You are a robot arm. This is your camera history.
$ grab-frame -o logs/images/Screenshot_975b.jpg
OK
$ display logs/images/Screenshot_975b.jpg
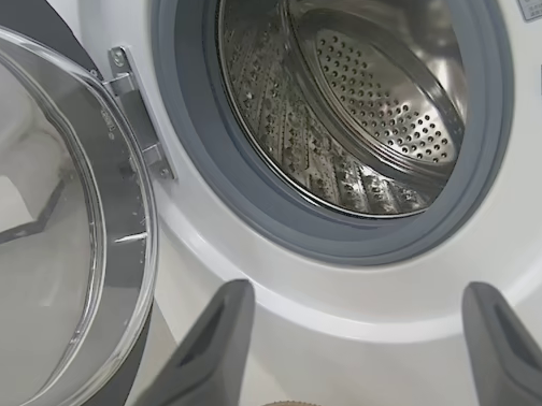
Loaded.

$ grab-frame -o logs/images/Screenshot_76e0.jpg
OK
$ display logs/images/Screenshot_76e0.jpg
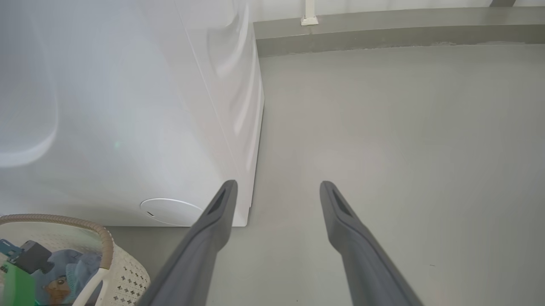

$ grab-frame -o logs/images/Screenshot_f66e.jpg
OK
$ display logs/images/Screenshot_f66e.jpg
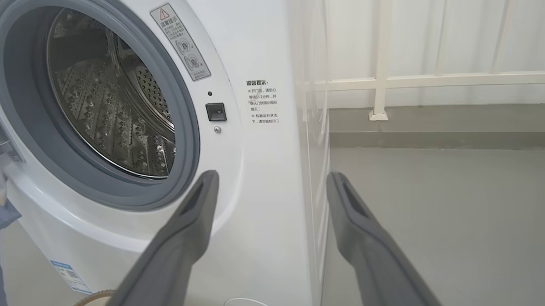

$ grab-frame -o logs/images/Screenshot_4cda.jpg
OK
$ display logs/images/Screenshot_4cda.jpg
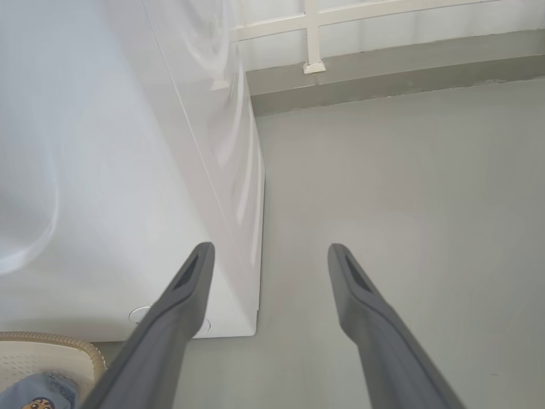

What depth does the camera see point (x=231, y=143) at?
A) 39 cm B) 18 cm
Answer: A) 39 cm
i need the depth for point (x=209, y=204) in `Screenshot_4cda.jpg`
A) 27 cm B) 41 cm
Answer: A) 27 cm
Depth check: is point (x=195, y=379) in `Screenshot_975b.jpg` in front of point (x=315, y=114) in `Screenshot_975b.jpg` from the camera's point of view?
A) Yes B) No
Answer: A) Yes
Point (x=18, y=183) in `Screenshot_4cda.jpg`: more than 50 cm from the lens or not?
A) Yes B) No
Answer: B) No
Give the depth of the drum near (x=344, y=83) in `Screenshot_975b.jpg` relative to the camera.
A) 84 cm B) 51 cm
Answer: A) 84 cm
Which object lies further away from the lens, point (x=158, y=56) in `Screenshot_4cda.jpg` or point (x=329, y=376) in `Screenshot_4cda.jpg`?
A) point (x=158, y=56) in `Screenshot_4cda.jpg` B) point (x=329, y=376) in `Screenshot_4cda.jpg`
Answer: B) point (x=329, y=376) in `Screenshot_4cda.jpg`
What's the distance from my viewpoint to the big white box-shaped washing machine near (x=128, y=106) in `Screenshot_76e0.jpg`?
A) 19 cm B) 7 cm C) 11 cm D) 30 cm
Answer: A) 19 cm
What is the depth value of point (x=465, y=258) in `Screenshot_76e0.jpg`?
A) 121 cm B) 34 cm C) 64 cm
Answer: B) 34 cm
